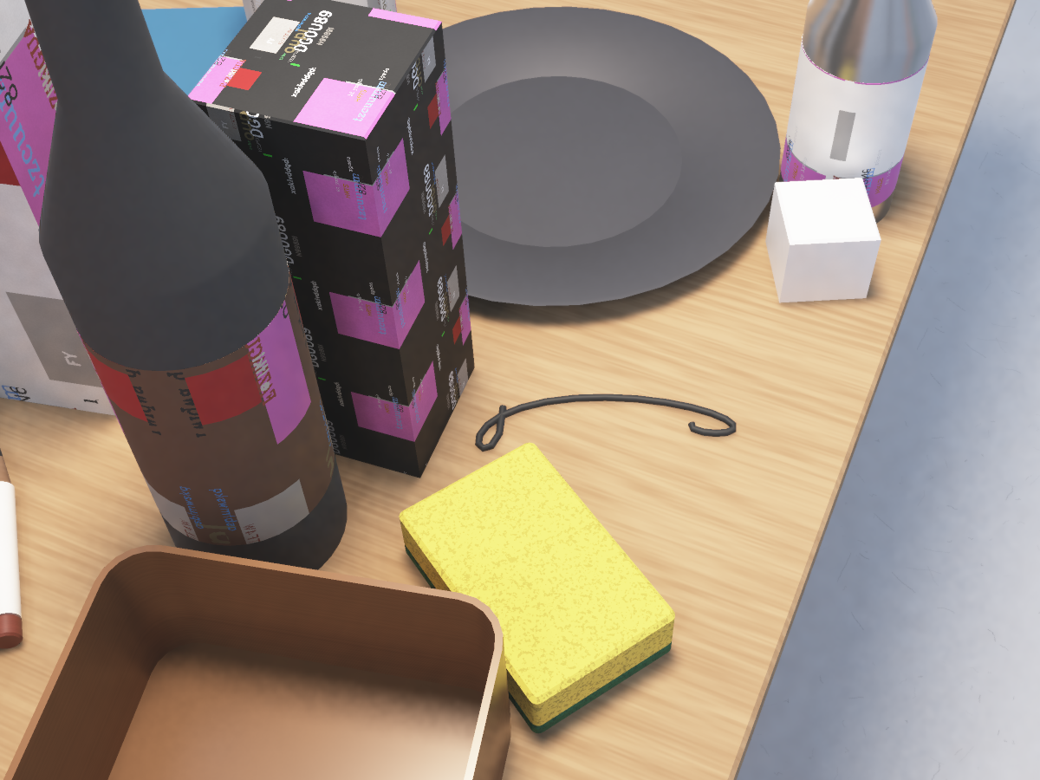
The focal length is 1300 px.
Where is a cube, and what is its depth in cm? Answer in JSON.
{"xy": [822, 240], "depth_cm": 61.0}
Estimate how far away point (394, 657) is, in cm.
50.8
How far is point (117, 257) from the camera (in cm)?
39.8
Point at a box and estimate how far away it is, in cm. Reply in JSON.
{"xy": [360, 210], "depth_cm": 45.8}
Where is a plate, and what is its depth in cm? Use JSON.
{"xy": [599, 153], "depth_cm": 71.1}
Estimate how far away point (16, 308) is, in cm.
56.1
